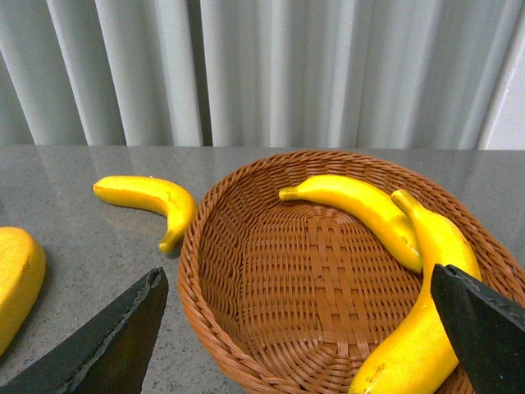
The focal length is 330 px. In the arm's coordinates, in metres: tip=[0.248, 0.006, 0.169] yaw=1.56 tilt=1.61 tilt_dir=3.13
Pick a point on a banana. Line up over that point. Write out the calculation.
Banana: pixel (159, 196)
Where the gripper would land: below the picture
Gap right in the picture ≈ -0.137 m
Gap up in the picture ≈ 0.274 m
Picture right, in the arm's axes = (cos(yaw), sin(yaw)) = (cos(1.56), sin(1.56)) = (0.011, 1.000)
Picture up, in the arm's axes = (-sin(yaw), cos(yaw)) = (-1.000, 0.011)
Move = gap right * picture right + gap up * picture up = -0.137 * (0.011, 1.000) + 0.274 * (-1.000, 0.011) = (-0.276, -0.134) m
Goal = tip + move = (0.248, 0.006) + (-0.276, -0.134) = (-0.028, -0.128) m
Length of the move = sqrt((-0.276)^2 + (-0.134)^2) = 0.307 m
Already lined up (within 0.02 m)? 0.307 >= 0.02, so no
